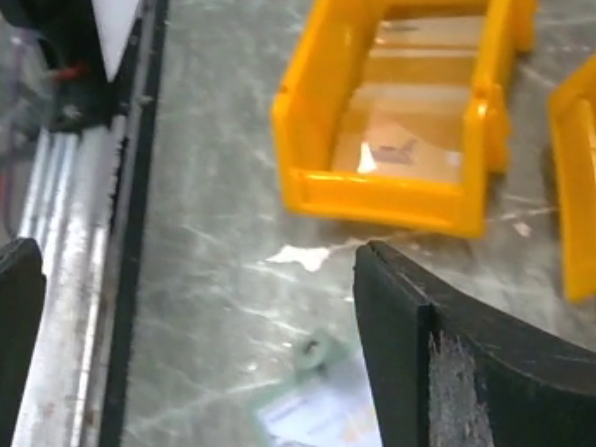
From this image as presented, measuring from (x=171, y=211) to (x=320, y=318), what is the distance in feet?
0.49

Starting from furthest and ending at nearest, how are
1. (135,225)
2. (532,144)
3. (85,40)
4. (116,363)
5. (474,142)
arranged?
(85,40), (135,225), (116,363), (532,144), (474,142)

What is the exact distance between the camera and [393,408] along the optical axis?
0.12 meters

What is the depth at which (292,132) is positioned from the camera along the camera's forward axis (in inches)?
15.81

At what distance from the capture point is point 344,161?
43.6 cm

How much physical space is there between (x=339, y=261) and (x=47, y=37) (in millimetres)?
324

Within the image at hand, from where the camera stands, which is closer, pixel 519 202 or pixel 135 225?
pixel 519 202

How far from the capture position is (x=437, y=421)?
102mm

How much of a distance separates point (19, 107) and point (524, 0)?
46.0 cm

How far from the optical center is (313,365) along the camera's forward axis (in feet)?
1.32

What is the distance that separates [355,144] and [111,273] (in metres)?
0.20

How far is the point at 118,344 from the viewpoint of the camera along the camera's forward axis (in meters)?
0.46

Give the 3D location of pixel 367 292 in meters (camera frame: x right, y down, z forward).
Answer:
(0.014, 0.014, 0.143)

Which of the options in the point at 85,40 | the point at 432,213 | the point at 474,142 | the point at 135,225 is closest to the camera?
the point at 474,142

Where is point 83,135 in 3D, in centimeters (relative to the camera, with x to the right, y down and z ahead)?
(-18.5, -7.6, 56.9)

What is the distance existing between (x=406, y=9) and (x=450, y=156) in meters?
0.12

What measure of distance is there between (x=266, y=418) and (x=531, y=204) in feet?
0.63

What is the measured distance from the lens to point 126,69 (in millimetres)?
588

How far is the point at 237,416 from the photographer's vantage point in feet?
1.34

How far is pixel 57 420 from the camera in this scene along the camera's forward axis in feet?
1.48

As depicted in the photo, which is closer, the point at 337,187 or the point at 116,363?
the point at 337,187

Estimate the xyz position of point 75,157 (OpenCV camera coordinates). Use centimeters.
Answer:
(-19.0, -5.6, 56.0)

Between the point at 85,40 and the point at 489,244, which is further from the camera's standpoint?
the point at 85,40
